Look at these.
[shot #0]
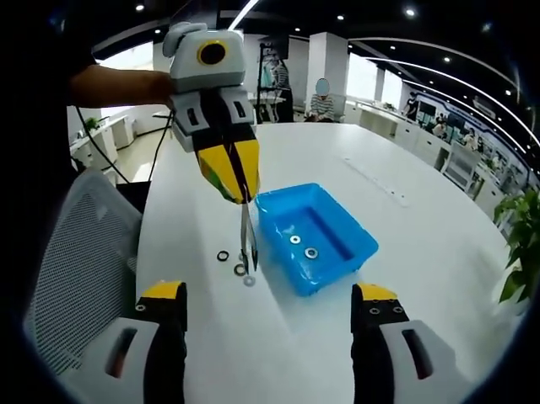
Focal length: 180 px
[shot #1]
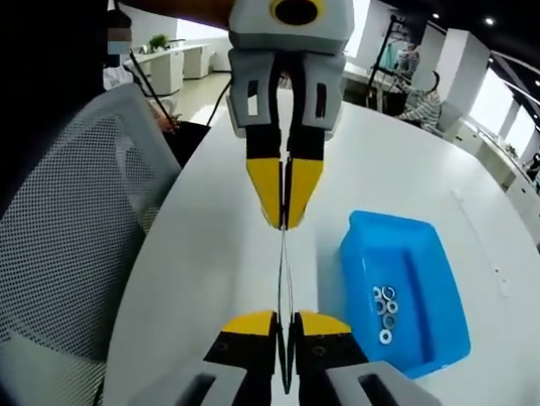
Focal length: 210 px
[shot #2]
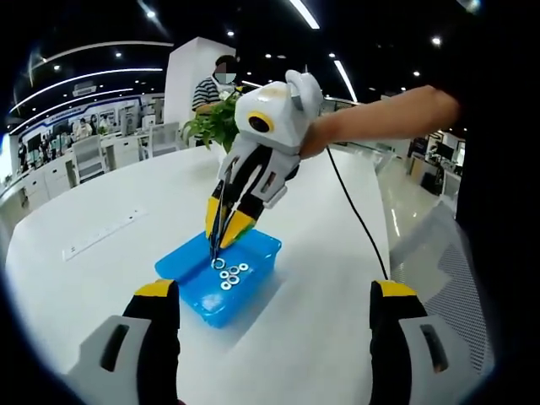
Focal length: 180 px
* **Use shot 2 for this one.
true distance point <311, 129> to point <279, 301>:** 9.7 in.
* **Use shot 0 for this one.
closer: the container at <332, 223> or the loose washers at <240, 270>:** The loose washers.
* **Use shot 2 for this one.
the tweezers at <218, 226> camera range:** 7.5 in.
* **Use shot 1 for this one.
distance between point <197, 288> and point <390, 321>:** 7.8 in.
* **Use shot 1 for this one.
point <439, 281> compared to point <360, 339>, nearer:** Point <360, 339>.
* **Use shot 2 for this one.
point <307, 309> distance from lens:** 9.0 in.
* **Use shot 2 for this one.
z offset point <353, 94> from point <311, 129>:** 164.6 in.
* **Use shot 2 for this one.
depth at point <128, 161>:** 71.1 in.
